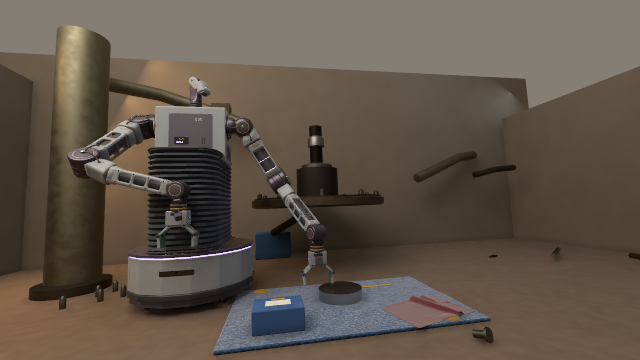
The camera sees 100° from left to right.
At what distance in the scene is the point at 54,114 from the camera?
5.097ft

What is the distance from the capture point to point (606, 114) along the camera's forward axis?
213.9 cm

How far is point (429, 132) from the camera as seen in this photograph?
2.939 meters

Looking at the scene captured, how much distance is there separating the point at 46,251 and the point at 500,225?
149.36 inches

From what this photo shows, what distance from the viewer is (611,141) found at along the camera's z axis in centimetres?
211.1

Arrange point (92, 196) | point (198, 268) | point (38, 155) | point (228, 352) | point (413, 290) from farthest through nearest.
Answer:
point (38, 155) → point (92, 196) → point (413, 290) → point (198, 268) → point (228, 352)

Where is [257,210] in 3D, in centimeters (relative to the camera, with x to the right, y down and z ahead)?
(-59.1, 28.8, 255.5)

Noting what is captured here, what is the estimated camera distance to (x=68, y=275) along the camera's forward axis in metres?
1.479

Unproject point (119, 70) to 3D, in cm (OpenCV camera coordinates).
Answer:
(-183.2, -100.0, 247.0)

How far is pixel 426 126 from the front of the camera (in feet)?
9.647

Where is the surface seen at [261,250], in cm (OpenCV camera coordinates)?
(-49.5, 59.6, 228.6)

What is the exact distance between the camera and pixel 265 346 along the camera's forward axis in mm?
842

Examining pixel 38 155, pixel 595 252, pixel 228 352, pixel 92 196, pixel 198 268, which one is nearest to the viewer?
pixel 228 352

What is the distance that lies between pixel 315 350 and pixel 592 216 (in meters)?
2.694

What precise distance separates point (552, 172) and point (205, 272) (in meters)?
3.072

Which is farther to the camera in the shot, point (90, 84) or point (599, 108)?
point (599, 108)

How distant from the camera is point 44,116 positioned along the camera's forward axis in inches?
91.82

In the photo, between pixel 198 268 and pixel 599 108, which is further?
pixel 599 108

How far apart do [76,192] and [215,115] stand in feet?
3.068

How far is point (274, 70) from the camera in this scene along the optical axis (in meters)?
2.715

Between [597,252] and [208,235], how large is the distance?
110.02 inches

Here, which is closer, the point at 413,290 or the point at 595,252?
the point at 413,290

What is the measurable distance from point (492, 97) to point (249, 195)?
2929 mm
